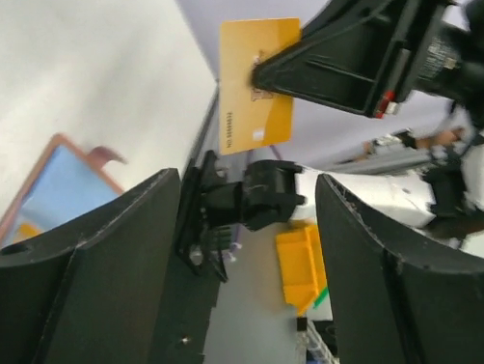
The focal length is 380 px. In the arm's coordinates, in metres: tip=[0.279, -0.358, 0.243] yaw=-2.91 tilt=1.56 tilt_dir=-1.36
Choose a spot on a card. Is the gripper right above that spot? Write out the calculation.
Card: at (255, 117)
Going straight down, the gripper lands: left of the image
Gap right in the image ≈ 0.052 m
Gap up in the image ≈ 0.081 m
Image right, in the arm's axes = (cos(yaw), sin(yaw)) = (cos(-2.91), sin(-2.91)) = (-0.973, -0.230)
Image up, in the arm's axes = (-sin(yaw), cos(yaw)) = (0.230, -0.973)
Move = gap right · image right + gap up · image up = 0.052 · (-0.973, -0.230) + 0.081 · (0.230, -0.973) = (-0.032, -0.091) m
Target = tip + move = (0.279, -0.358) + (-0.032, -0.091) = (0.247, -0.449) m
Length of the move = √((-0.032)² + (-0.091)²) = 0.096 m
Lined up (within 0.02 m)? 0.096 ≥ 0.02, so no
